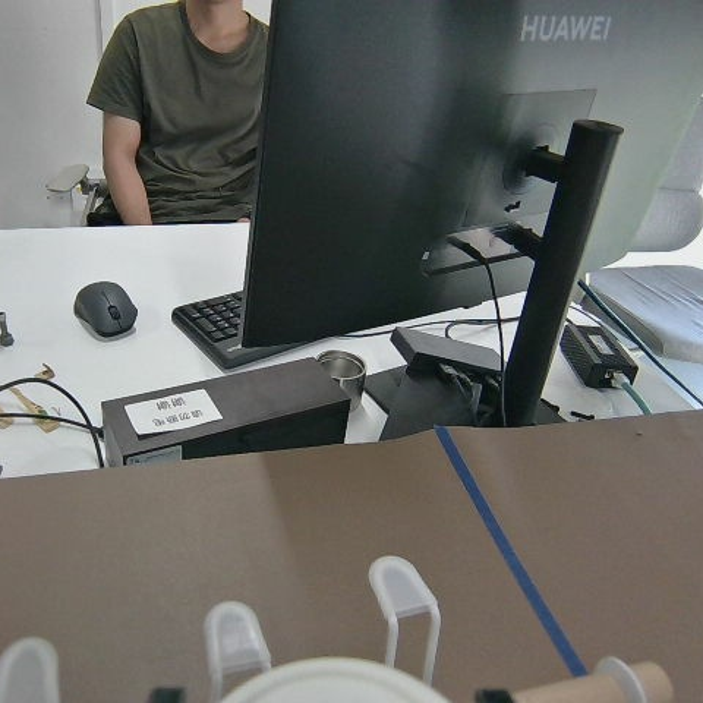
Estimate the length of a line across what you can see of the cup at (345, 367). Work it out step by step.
Actual size ≈ 5.8 cm
Opposite edges: (333, 350), (362, 392)
Size in pixels = sqrt((362 - 333)^2 + (392 - 350)^2) = 51 px
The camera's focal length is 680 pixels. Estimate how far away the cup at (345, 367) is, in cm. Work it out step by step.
Depth = focal length * actual size / size in pixels = 680 * 5.8 / 51 = 77.3 cm
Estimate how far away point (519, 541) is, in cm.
47.4
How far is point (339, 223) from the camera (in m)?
0.557
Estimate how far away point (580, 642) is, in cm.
41.1
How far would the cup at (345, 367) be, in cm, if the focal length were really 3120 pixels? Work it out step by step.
Depth = focal length * actual size / size in pixels = 3120 * 5.8 / 51 = 354.8 cm
